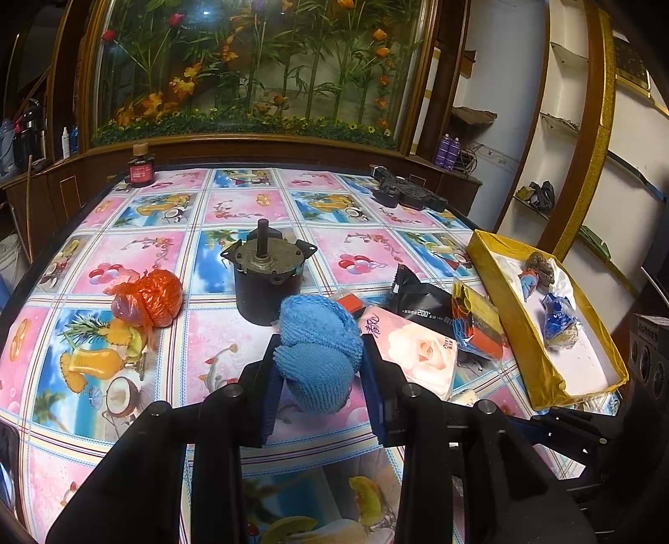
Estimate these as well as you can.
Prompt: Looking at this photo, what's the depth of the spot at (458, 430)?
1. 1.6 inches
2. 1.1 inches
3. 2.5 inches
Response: 3.

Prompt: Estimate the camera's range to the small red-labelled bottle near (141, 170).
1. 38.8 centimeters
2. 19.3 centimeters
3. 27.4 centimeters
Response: 1.

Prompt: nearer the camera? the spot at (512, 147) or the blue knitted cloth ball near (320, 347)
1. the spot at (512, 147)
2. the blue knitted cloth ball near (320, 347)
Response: 2.

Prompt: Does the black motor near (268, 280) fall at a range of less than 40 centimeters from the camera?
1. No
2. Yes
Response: 2.

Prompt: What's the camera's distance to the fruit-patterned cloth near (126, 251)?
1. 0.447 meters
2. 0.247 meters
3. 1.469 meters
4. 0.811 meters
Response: 2.

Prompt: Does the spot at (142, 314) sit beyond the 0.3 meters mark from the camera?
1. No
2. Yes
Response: 1.

